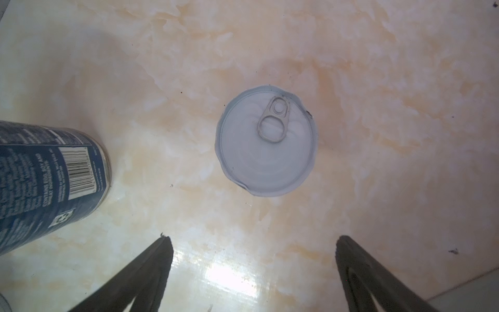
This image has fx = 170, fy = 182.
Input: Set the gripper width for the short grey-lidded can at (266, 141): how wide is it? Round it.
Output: 3 inches
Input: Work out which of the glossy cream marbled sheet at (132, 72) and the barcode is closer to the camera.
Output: The barcode
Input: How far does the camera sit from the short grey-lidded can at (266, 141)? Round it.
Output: 5 inches
